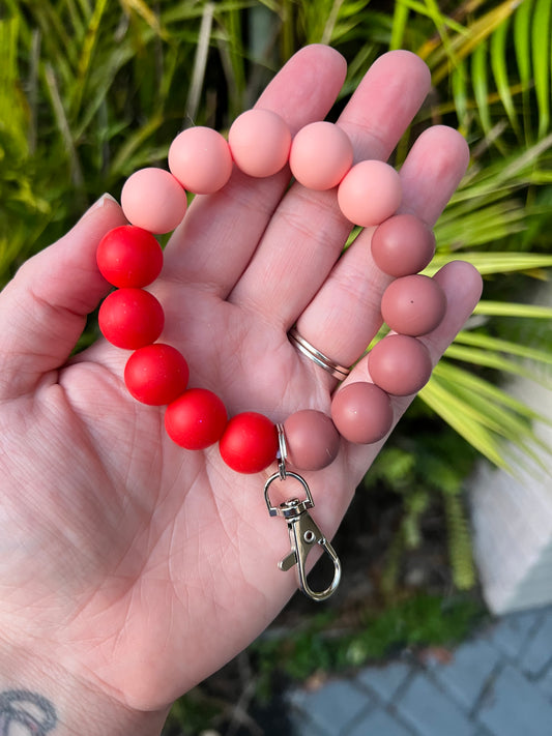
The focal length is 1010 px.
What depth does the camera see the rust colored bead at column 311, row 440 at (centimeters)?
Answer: 23.2 cm
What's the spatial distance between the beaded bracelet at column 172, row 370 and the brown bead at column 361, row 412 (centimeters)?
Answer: 4.5 cm
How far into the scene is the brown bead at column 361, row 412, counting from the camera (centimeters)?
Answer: 23.3 cm
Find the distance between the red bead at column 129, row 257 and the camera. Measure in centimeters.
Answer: 22.4 cm
